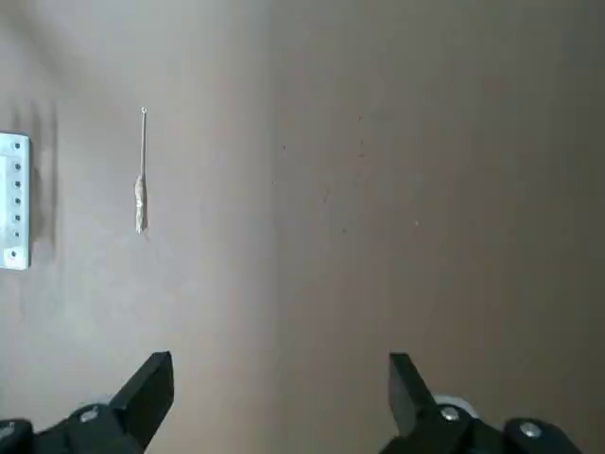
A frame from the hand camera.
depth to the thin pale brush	58.7 cm
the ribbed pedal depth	not in view
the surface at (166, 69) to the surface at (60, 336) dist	48.2 cm
